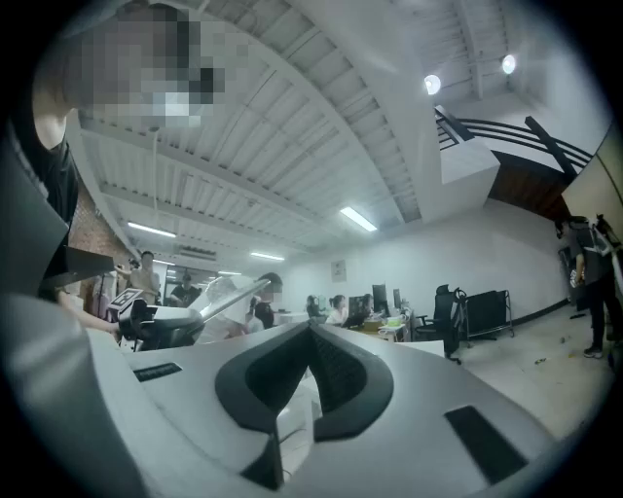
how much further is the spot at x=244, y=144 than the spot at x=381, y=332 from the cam 0.9ft.
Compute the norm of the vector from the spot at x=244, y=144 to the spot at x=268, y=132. 1.4ft.
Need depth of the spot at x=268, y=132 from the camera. 6.0ft.
